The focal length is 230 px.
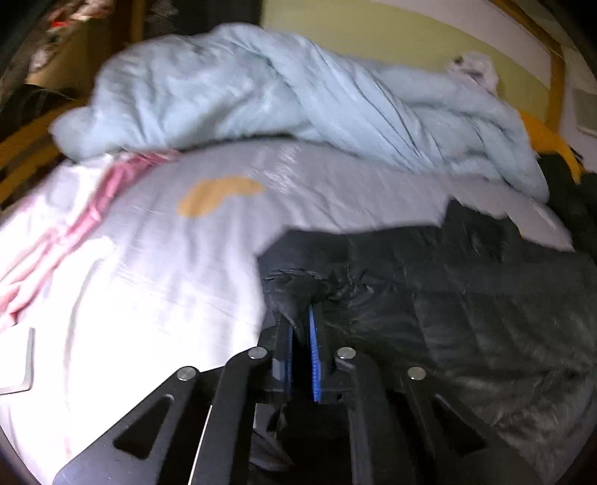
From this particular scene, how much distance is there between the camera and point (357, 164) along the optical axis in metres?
0.45

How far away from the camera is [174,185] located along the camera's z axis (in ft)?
1.15

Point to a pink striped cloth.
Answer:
(75,220)

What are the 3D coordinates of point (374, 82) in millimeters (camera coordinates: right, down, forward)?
(158, -338, 355)

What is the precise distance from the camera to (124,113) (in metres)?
0.29

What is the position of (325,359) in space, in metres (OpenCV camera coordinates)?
(0.011, 0.042, 0.078)

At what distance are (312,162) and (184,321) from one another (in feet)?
1.22

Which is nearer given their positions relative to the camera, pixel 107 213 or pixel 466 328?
pixel 466 328

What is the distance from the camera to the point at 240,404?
2.11 inches

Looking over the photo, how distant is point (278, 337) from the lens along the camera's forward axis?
0.309 ft

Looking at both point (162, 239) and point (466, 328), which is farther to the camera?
point (162, 239)

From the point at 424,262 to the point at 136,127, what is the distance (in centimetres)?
52.6

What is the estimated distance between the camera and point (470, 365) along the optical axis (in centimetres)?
12.6

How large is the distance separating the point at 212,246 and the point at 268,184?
0.16 metres

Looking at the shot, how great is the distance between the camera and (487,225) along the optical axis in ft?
0.89

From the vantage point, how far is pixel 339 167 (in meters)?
0.42

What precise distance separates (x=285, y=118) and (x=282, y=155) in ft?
0.32

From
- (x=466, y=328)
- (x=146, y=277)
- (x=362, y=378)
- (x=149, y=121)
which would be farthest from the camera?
(x=149, y=121)
